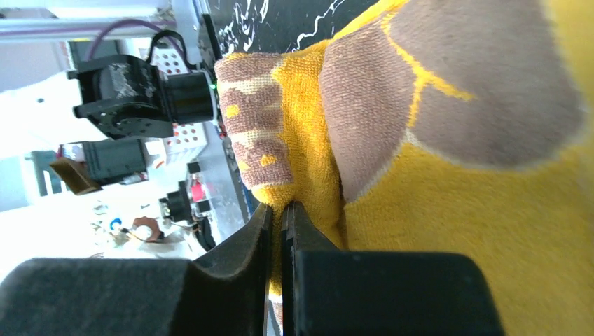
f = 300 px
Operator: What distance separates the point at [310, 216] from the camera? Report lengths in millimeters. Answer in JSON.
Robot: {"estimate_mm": 138}
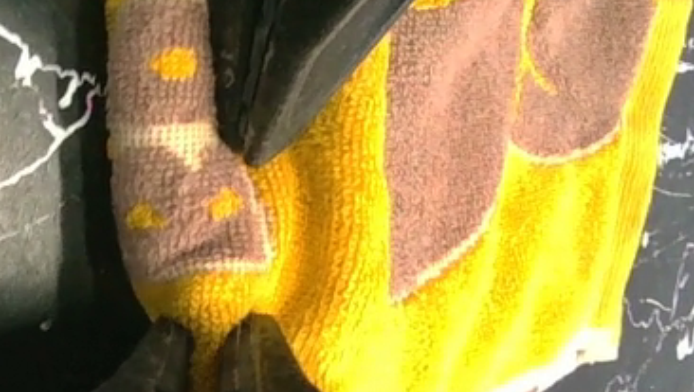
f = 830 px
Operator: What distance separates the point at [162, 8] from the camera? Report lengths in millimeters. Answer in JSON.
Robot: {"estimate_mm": 126}
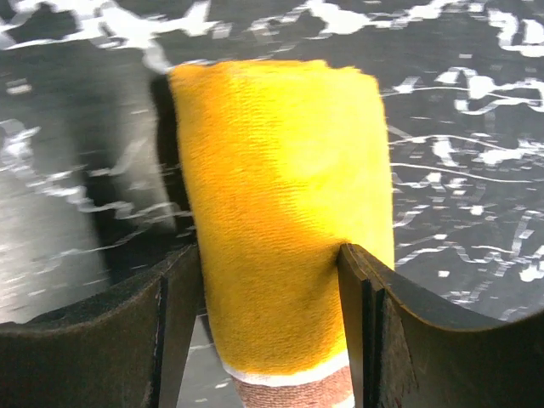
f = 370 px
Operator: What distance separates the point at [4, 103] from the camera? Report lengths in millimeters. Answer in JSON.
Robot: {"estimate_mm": 132}
